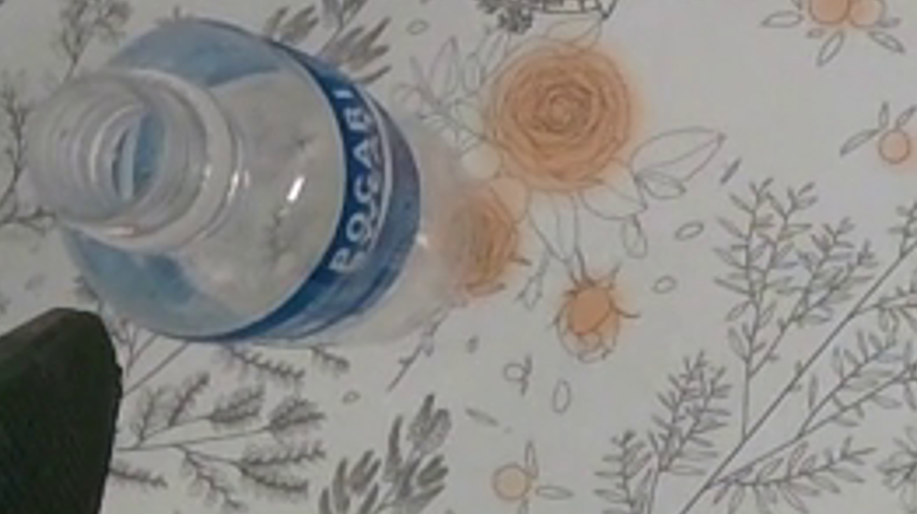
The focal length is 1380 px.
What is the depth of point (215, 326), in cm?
25.8
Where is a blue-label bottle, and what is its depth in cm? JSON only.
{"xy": [257, 208], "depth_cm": 24.9}
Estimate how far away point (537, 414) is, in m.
0.36
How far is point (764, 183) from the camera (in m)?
0.36
